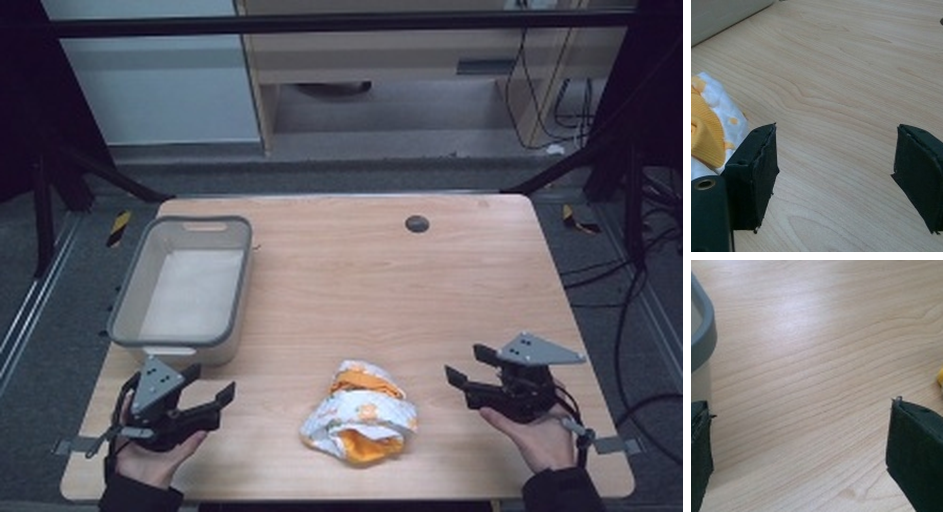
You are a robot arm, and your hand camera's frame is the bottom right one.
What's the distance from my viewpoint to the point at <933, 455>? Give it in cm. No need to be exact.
8cm
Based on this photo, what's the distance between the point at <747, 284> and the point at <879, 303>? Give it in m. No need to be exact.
0.14m
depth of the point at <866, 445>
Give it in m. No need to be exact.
0.22m
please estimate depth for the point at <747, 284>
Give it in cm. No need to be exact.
35cm
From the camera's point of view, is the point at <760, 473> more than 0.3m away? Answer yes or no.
no
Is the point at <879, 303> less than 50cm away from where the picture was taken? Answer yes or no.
yes
